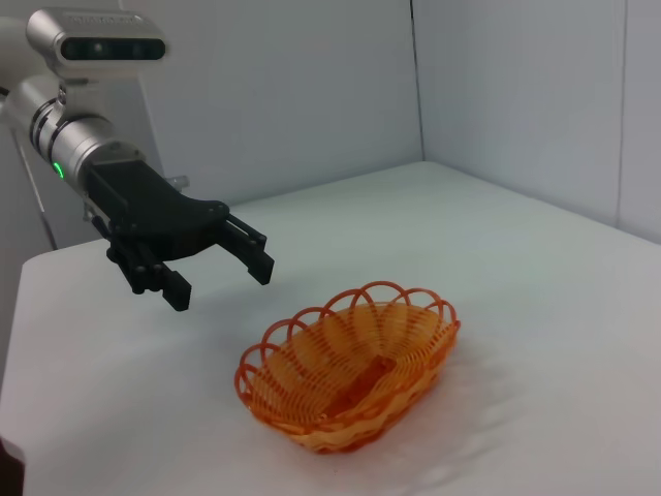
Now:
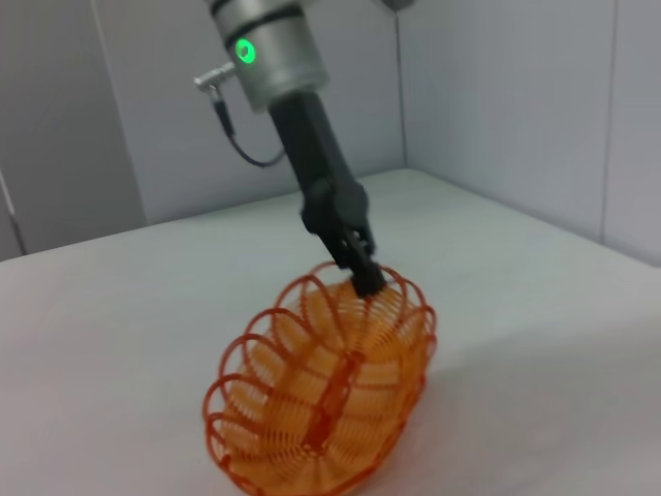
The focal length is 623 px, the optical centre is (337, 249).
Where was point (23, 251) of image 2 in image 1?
[53, 245]
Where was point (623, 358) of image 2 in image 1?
[638, 332]
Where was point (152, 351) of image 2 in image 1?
[187, 334]
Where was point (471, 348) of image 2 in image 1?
[492, 326]
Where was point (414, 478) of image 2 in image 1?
[441, 442]
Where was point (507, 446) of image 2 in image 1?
[528, 413]
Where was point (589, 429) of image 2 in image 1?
[606, 396]
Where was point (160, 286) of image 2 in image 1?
[191, 275]
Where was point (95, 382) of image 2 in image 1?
[136, 362]
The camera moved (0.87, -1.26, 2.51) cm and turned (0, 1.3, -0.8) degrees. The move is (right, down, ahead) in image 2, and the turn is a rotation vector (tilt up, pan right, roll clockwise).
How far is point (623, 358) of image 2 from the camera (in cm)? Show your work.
In image 1: (638, 332)
Lens distortion: small
With the camera's turn undone = (638, 332) rotated by (0, -1.3, 0.8) degrees = (620, 335)
Disparity in y = 335 - 358 = -23 px
Pixels from centre = 335 - 249 = 86 px
Depth = (focal length * move down - pixels from centre * move ahead) / disparity = (623 * (-1.26) - 86 * 2.51) / (-23) = (-784.98 - 215.86) / (-23) = -1000.84 / (-23) = 43.5 cm
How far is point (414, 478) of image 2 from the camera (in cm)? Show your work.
In image 1: (441, 442)
Lens distortion: small
With the camera's turn undone = (441, 442) rotated by (0, -1.3, 0.8) degrees = (424, 443)
Disparity in y = 443 - 478 = -35 px
Pixels from centre = 443 - 249 = 194 px
Depth = (focal length * move down - pixels from centre * move ahead) / disparity = (623 * (-1.26) - 194 * 2.51) / (-35) = (-784.98 - 486.94) / (-35) = -1271.92 / (-35) = 36.3 cm
